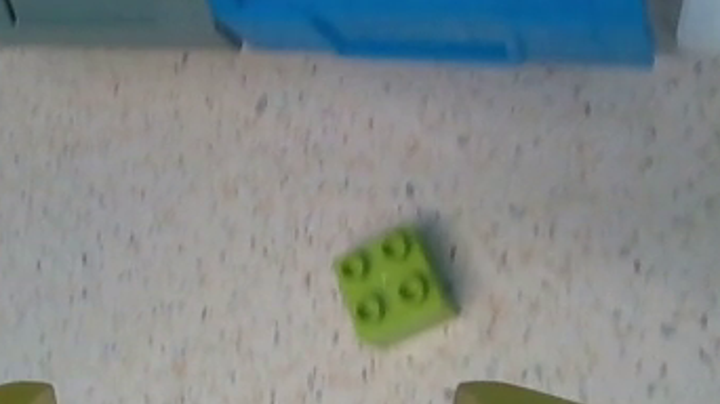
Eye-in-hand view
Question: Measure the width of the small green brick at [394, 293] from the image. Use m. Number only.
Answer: 0.031

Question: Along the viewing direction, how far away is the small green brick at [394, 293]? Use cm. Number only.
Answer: 27.6

